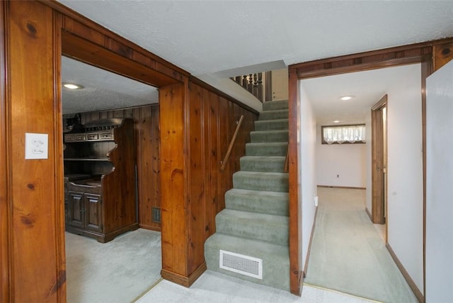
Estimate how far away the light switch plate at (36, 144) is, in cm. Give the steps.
Edge pixels: (36, 133), (36, 159)
Real size ~ 12.3 cm
Size in pixels = 159 - 133 = 26 px
Focal length ~ 210 px
Distance from the camera = focal length * real size / size in pixels = 210 * 12.3 / 26 = 99.3 cm
